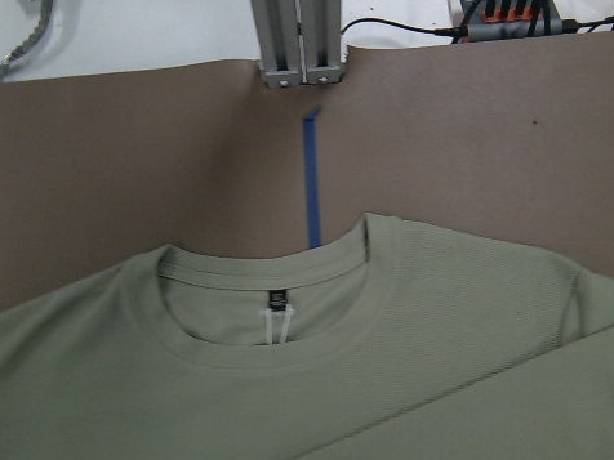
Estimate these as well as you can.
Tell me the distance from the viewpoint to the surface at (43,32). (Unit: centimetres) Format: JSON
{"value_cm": 65.6}
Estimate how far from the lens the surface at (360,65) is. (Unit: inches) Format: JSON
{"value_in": 20.0}
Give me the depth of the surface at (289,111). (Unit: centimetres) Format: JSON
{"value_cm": 50.1}
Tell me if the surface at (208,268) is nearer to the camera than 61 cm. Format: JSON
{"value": true}
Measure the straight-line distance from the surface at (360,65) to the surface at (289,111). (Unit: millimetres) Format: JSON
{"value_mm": 73}
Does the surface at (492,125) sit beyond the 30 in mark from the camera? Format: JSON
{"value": false}
